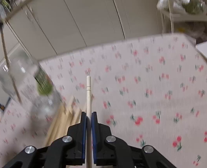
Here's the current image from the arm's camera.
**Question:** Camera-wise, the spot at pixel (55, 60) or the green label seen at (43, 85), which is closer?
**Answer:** The green label seen at (43, 85) is nearer the lens.

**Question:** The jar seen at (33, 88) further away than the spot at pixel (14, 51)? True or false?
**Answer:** false

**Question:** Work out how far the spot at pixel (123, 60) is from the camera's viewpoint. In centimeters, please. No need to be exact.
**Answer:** 25cm.

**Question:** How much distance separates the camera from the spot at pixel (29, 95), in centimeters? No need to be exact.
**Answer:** 17cm.

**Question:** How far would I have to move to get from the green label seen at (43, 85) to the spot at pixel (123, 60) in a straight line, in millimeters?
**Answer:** Somewhere around 166mm.

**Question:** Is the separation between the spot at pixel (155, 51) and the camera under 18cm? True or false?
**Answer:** false

